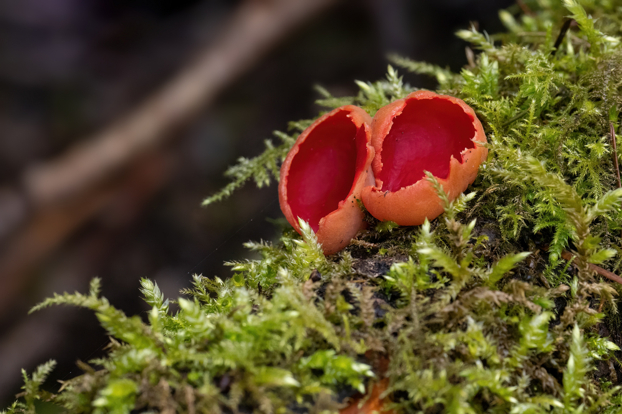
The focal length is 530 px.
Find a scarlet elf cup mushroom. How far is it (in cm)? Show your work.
Pixel: (328, 177)
Edges: (325, 252), (343, 106)
Apparent size = √((343 − 325)² + (252 − 106)²) = 147 px
Actual size ≈ 3.0 cm
Distance = focal length × actual size ÷ apparent size = 530 × 3.0 ÷ 147 = 10.8 cm
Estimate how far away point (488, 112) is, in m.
0.10
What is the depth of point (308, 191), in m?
0.11
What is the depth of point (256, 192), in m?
0.14
